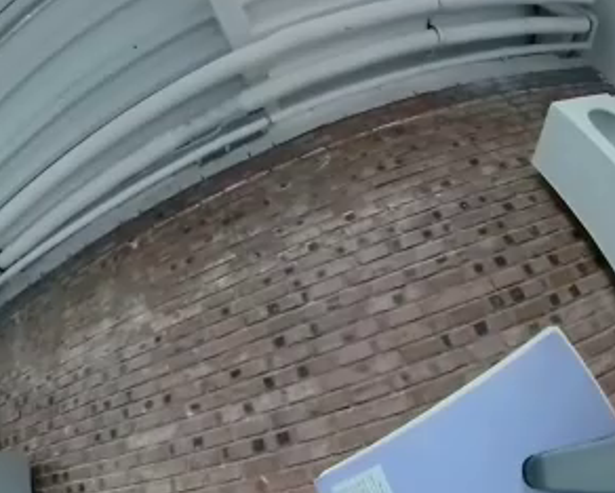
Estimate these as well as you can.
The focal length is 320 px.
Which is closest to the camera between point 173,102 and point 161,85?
point 173,102

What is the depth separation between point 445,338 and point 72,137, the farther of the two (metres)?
0.54

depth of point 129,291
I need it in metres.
1.24

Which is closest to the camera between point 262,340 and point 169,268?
point 262,340

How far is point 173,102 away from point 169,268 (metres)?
0.66

